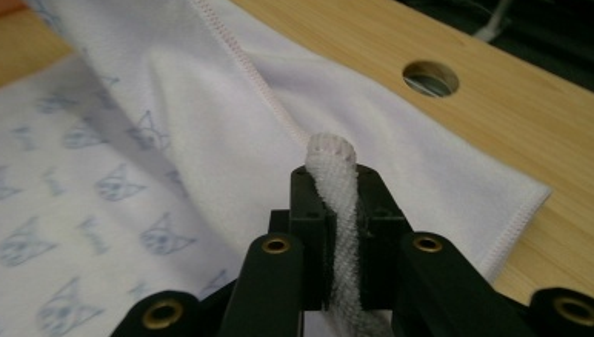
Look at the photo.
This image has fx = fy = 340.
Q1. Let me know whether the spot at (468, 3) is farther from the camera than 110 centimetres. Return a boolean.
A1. true

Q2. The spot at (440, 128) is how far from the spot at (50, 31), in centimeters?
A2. 36.4 centimetres

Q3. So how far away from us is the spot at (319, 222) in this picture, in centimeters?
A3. 7.4 centimetres

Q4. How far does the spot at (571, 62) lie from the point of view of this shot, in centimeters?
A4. 133.3 centimetres

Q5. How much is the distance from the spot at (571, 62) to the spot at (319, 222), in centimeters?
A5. 174.3 centimetres

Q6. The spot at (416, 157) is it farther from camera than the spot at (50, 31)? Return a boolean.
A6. false

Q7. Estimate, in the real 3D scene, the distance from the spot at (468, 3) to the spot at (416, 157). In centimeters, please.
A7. 168.8 centimetres

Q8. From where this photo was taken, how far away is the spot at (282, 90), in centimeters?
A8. 27.2 centimetres

